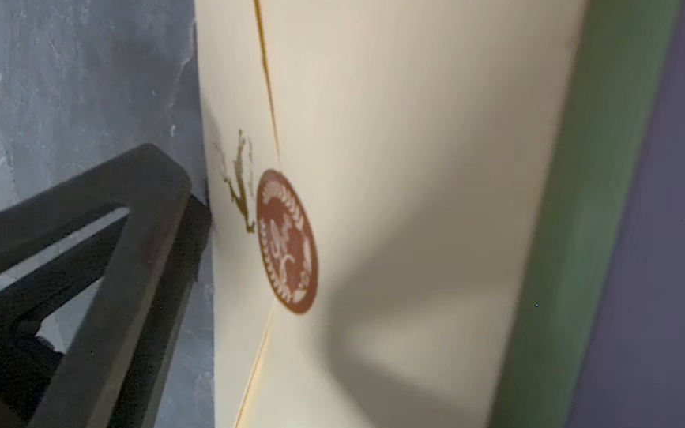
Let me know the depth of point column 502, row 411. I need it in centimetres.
9
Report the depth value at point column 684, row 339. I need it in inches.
3
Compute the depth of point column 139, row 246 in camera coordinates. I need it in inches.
5
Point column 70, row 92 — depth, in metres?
0.24
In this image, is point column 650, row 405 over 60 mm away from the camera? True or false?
True
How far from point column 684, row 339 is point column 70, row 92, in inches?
10
